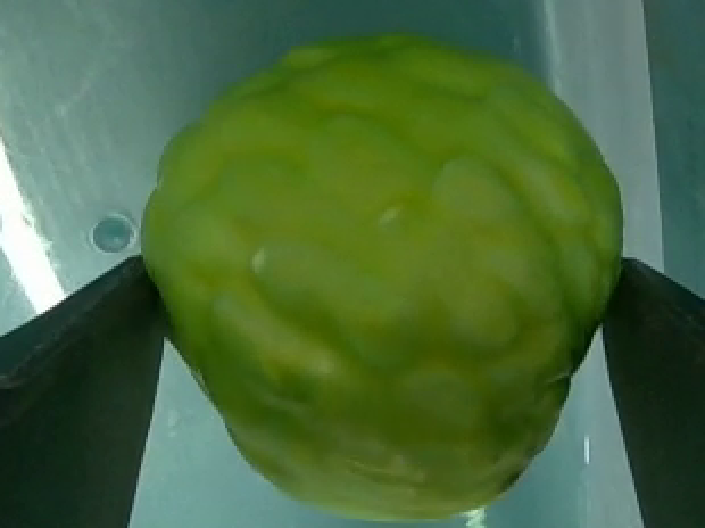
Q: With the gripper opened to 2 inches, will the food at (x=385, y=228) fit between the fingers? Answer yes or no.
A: no
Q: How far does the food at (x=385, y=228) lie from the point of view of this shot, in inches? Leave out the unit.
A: 4.4
